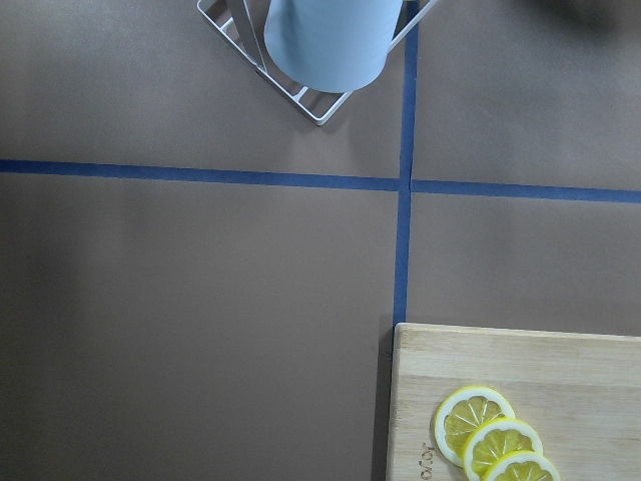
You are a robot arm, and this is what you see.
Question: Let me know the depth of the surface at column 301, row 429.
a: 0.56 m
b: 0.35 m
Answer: b

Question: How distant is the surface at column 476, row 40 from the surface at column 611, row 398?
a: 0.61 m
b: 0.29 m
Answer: b

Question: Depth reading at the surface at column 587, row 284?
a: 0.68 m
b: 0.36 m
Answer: b

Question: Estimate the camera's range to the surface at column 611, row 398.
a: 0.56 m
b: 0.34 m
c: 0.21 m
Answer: b

